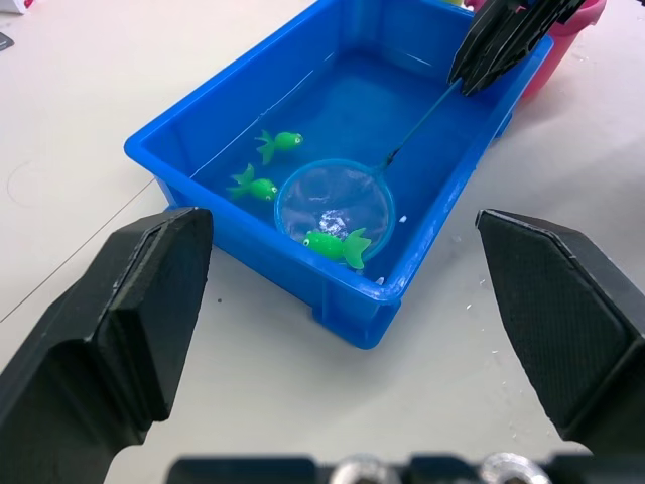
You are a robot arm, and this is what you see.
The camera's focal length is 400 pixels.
Query: Checking: how far is the surface at (617, 188) from my camera right now? Tell me briefly.
Result: Looks like 0.323 meters.
Query: As seen in the photo, which lies farther from the camera: the surface at (416, 351) or the surface at (511, 180)? Answer in a sentence.
Result: The surface at (511, 180) is farther.
Query: Give the depth of the surface at (352, 33) relative to the camera. Answer in a sentence.
Result: Its depth is about 0.379 meters.
Query: Range to the surface at (275, 420)? Tell me briefly.
Result: Around 0.224 meters.
Query: Need depth of the surface at (569, 390) from the camera. Tell me briefly.
Result: Around 0.067 meters.
